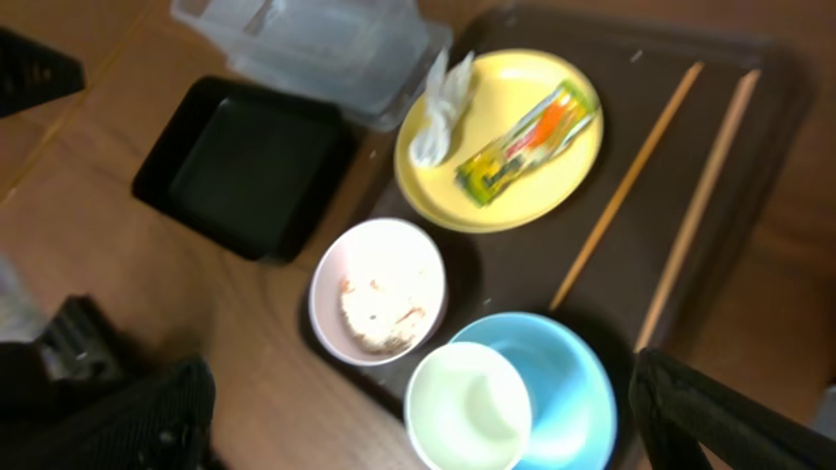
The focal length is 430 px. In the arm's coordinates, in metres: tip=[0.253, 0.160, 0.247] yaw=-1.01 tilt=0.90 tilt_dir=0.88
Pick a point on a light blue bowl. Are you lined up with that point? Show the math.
Light blue bowl: pixel (558, 366)
Spot straight below the gripper: (541, 408)
Error right in the image ≈ 0.016 m
Error up in the image ≈ 0.028 m
Image right, in the arm's axes = (cos(yaw), sin(yaw)) = (cos(-1.01), sin(-1.01)) = (0.532, -0.847)
Image up, in the arm's axes = (-sin(yaw), cos(yaw)) = (0.847, 0.532)
Move = error right × image right + error up × image up = 0.016 × (0.532, -0.847) + 0.028 × (0.847, 0.532) = (0.032, 0.001) m
Goal = tip + move = (0.253, 0.160) + (0.032, 0.001) = (0.285, 0.161) m
Length of the move = √(0.032² + 0.001²) = 0.032 m
Lined up (within 0.02 m)? 0.032 ≥ 0.02, so no
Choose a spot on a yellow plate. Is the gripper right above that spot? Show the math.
Yellow plate: pixel (517, 76)
Spot straight below the gripper: (541, 408)
Error right in the image ≈ 0.012 m (as if seen from straight overhead; perspective puts the point's pixel left of the landing spot)
Error up in the image ≈ 0.294 m
Image right, in the arm's axes = (cos(yaw), sin(yaw)) = (cos(-1.01), sin(-1.01)) = (0.532, -0.847)
Image up, in the arm's axes = (-sin(yaw), cos(yaw)) = (0.847, 0.532)
Move = error right × image right + error up × image up = 0.012 × (0.532, -0.847) + 0.294 × (0.847, 0.532) = (0.255, 0.146) m
Goal = tip + move = (0.253, 0.160) + (0.255, 0.146) = (0.508, 0.306) m
Length of the move = √(0.255² + 0.146²) = 0.294 m
Lined up (within 0.02 m)? 0.294 ≥ 0.02, so no
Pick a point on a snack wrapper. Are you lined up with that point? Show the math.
Snack wrapper: pixel (541, 135)
Spot straight below the gripper: (541, 408)
Error right in the image ≈ 0.025 m
Error up in the image ≈ 0.223 m
Image right, in the arm's axes = (cos(yaw), sin(yaw)) = (cos(-1.01), sin(-1.01)) = (0.532, -0.847)
Image up, in the arm's axes = (-sin(yaw), cos(yaw)) = (0.847, 0.532)
Move = error right × image right + error up × image up = 0.025 × (0.532, -0.847) + 0.223 × (0.847, 0.532) = (0.202, 0.097) m
Goal = tip + move = (0.253, 0.160) + (0.202, 0.097) = (0.455, 0.257) m
Length of the move = √(0.202² + 0.097²) = 0.224 m
Lined up (within 0.02 m)? 0.224 ≥ 0.02, so no
